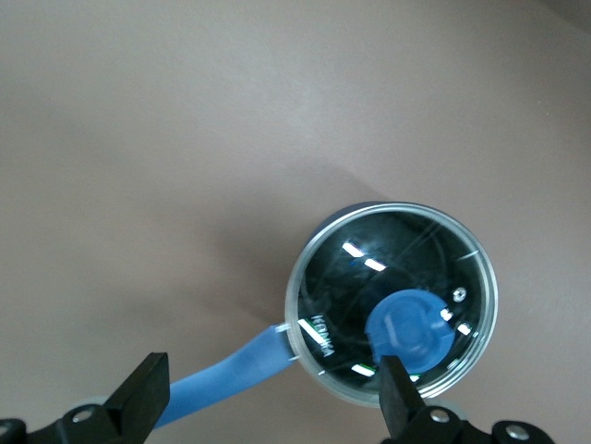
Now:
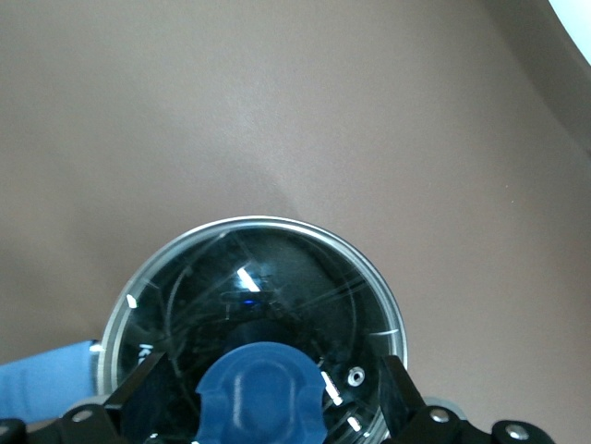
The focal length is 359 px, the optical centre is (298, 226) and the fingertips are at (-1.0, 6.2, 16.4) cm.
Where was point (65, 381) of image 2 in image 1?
[271, 352]
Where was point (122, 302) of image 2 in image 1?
[291, 294]
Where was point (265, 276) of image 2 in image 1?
[376, 249]
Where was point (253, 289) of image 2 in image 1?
[368, 258]
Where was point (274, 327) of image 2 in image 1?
[392, 279]
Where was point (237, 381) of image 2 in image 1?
[388, 319]
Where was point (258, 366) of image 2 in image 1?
[397, 307]
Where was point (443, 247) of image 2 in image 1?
[498, 174]
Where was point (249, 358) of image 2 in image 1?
[391, 304]
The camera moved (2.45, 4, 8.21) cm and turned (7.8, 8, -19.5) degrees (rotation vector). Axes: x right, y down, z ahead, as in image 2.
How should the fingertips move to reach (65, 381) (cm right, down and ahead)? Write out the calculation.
Same point in image 1: (271, 352)
Lens distortion: small
Without the rotation = (271, 352) rotated by (-7.8, -8, 19.5) degrees = (164, 387)
Disparity in x = 164 - 65 = 99 px
Pixels from centre = 164 - 298 = -134 px
Depth = (focal length × move right - pixels from centre × move ahead) / disparity = (359 × 2.45 - (-134) × 8.21) / 99 = (879.55 - (-1100.14)) / 99 = 1979.69 / 99 = 20.0 cm
Right of the camera ≈ -13.2 cm
Down from the camera ≈ 8.8 cm
From the fingertips = (right, down, depth) - fingertips = (-13.2, 8.8, 20.0) - (-1.0, 6.2, 16.4) = (-12.2, 2.6, 3.6) cm
Is that point where the fingertips would close? no
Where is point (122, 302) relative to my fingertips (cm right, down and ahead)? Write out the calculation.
Same point in image 1: (291, 294)
Lens distortion: small
Without the rotation = (291, 294) rotated by (-7.8, -8, 19.5) degrees = (208, 332)
Disparity in x = 208 - 122 = 86 px
Pixels from centre = 208 - 298 = -90 px
Depth = (focal length × move right - pixels from centre × move ahead) / disparity = (359 × 2.45 - (-90) × 8.21) / 86 = (879.55 - (-738.9)) / 86 = 1618.45 / 86 = 18.8 cm
Right of the camera = (x - centre x) × depth / focal length = (122 - 298) × 18.8 / 359 = -9.2 cm
Down from the camera = (y - centre y) × depth / focal length = (302 - 226) × 18.8 / 359 = 4.0 cm
From the fingertips = (right, down, depth) - fingertips = (-9.2, 4.0, 18.8) - (-1.0, 6.2, 16.4) = (-8.2, -2.2, 2.4) cm
Is that point where the fingertips would close? no
